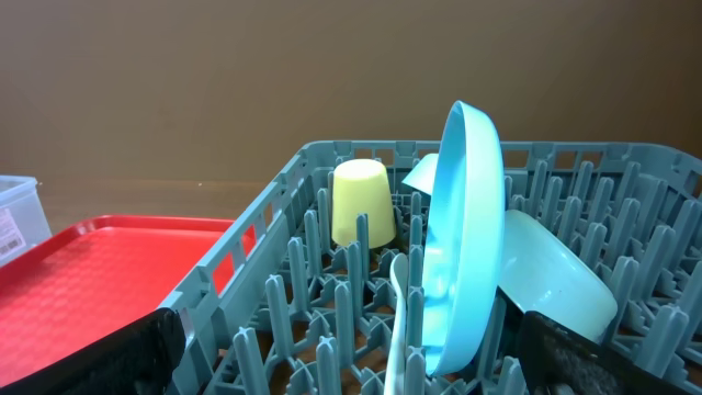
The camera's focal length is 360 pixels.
gripper tip distance to the red serving tray at (95, 278) (centimeters): 44.8
gripper tip distance to the yellow cup at (362, 196) (centimeters): 28.2
